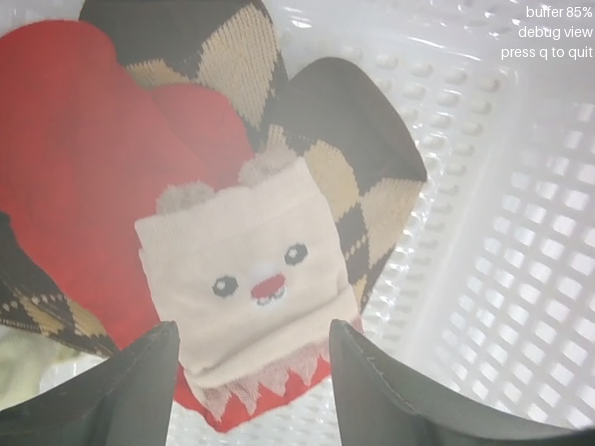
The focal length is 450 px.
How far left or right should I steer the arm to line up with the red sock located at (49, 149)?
6.9 cm left
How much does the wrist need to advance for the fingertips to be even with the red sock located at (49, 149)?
approx. 4.7 cm
